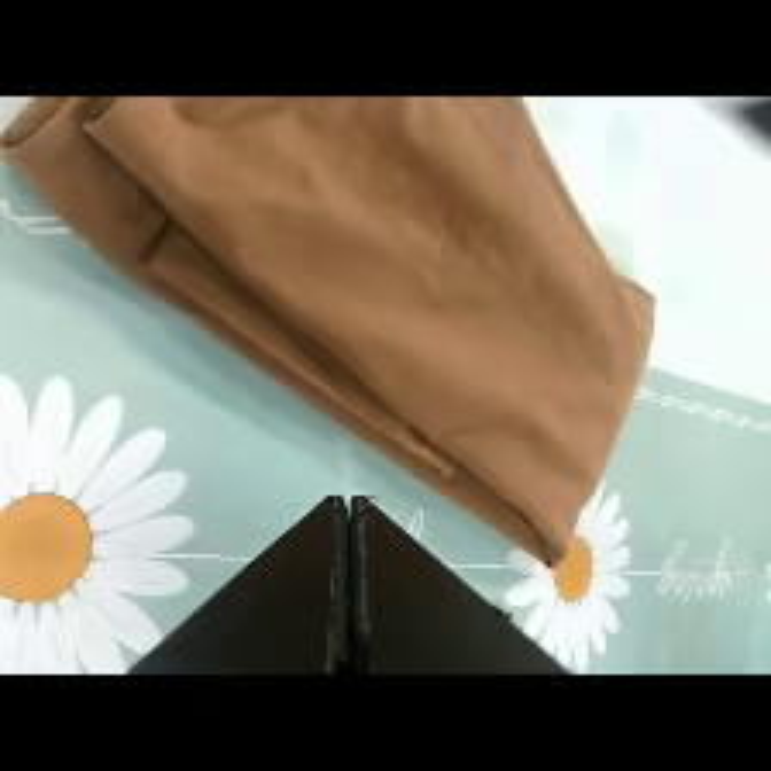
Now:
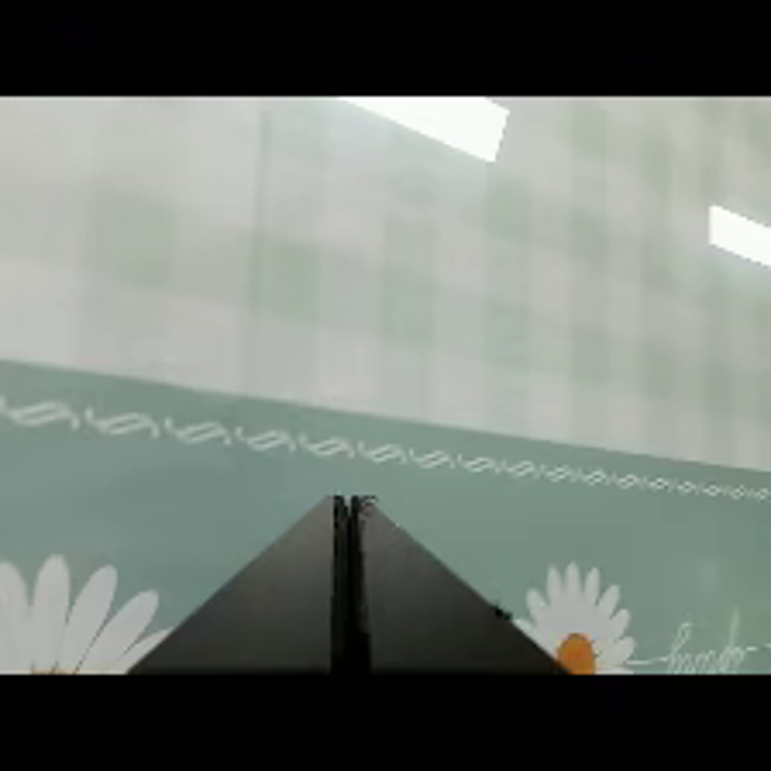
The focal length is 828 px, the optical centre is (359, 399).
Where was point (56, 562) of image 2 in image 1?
[60, 383]
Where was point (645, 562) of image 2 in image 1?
[651, 475]
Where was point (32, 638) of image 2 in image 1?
[30, 460]
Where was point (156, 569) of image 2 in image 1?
[166, 407]
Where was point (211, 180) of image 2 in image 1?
out of view
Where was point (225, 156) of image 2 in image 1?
out of view
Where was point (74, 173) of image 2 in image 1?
out of view
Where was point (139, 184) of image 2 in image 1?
out of view
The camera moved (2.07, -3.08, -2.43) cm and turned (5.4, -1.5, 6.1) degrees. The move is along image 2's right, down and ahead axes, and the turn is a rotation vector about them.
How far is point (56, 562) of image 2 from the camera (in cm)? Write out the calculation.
In image 1: (60, 383)
Lens distortion: small
Without the rotation = (60, 383) rotated by (-5.4, 1.5, -6.1) degrees = (87, 491)
Shift in y = 491 − 562 = -71 px
Pixels from centre = 491 − 399 = 92 px
Depth = (focal length × move down − pixels from centre × move ahead) / shift = (828 × (-3.08) − 92 × (-2.43)) / (-71) = (-2550.24 − (-223.56)) / (-71) = -2326.68 / (-71) = 32.8 cm
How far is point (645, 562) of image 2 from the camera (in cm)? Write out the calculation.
In image 1: (651, 475)
Lens distortion: small
Without the rotation = (651, 475) rotated by (-5.4, 1.5, -6.1) degrees = (690, 522)
Shift in x = 690 − 645 = 45 px
Pixels from centre = 690 − 359 = 331 px
Depth = (focal length × move right − pixels from centre × move ahead) / shift = (828 × 2.07 − 331 × (-2.43)) / 45 = (1713.96 − (-804.33)) / 45 = 2518.29 / 45 = 56.0 cm
